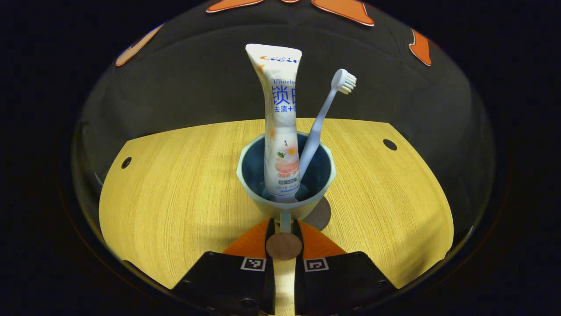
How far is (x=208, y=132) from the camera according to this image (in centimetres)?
34.1

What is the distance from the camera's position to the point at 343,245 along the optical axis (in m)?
0.155

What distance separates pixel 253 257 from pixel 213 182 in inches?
7.66

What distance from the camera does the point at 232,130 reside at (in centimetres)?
34.7

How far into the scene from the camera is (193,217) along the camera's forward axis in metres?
0.180

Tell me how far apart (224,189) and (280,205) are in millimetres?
158

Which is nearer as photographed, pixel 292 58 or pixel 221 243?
pixel 292 58

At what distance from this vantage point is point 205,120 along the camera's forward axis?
13.96 inches

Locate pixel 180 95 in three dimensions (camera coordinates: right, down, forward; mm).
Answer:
(-265, -197, 260)

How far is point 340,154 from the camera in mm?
289

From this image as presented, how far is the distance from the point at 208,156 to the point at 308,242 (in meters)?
0.270

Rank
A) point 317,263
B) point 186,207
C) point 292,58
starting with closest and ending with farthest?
point 317,263, point 292,58, point 186,207

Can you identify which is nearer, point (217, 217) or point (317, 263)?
point (317, 263)

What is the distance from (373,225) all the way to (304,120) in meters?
0.341

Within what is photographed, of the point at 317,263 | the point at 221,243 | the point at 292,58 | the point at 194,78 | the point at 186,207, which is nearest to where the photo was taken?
the point at 317,263

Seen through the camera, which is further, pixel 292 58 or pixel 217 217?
pixel 217 217

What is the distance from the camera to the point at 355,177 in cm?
24.7

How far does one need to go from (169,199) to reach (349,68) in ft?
1.655

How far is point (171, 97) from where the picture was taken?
256 mm

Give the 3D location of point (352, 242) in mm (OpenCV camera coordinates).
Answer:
(109, 140, 158)

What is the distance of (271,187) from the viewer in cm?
11.4

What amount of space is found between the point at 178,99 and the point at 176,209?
0.313 m

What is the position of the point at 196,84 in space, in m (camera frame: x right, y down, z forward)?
(-0.205, -0.212, 0.245)
